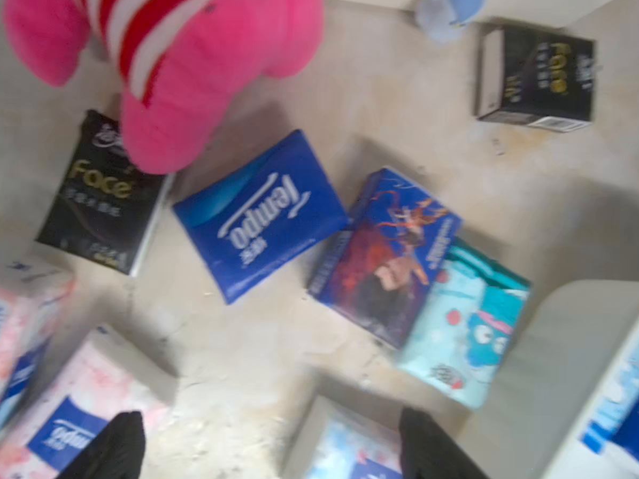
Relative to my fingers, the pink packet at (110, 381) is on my left.
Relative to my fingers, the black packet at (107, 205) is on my left.
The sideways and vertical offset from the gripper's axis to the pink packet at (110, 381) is 7.6 centimetres to the left and 4.3 centimetres down.
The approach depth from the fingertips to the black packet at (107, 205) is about 8.9 centimetres.
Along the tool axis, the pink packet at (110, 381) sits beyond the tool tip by 5.3 centimetres.
